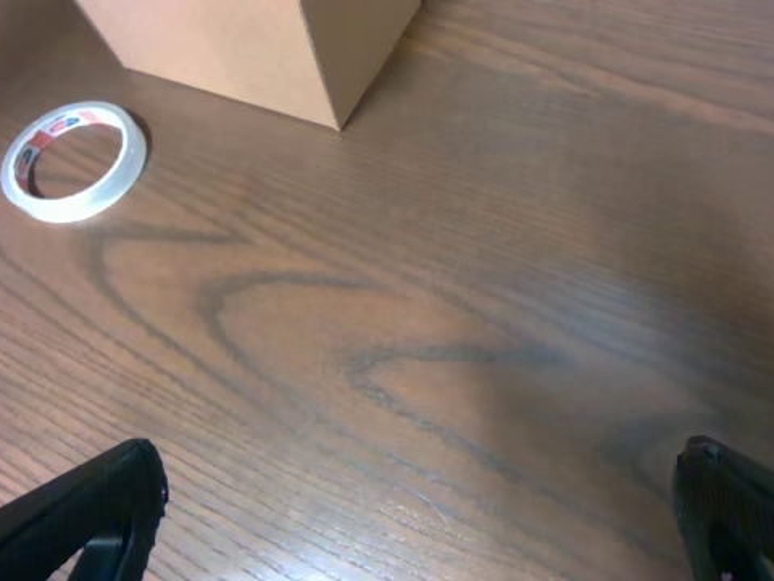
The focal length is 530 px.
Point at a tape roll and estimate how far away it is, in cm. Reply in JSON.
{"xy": [62, 210], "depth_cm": 33.1}
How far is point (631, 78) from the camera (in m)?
0.345
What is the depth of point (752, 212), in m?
0.295
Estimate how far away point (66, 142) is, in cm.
36.6
